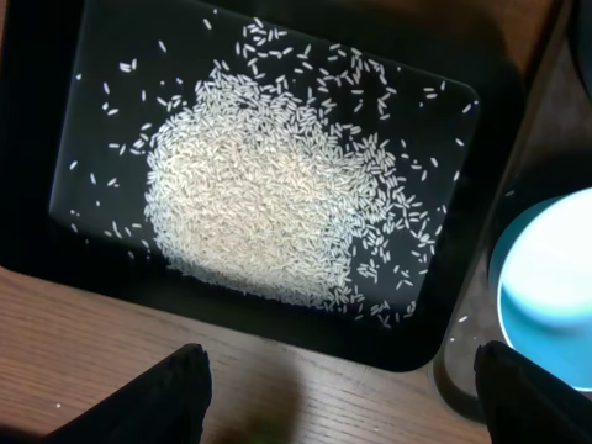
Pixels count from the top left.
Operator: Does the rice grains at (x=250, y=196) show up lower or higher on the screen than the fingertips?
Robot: higher
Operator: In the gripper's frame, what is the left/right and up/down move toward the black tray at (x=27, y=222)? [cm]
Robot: left 19.3 cm, down 3.6 cm
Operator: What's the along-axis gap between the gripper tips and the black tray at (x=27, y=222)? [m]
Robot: 0.149 m
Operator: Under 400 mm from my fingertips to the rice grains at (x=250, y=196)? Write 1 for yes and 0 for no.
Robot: 1
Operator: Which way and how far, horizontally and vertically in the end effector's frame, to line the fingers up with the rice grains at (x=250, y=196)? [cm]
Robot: left 5.6 cm, down 2.5 cm
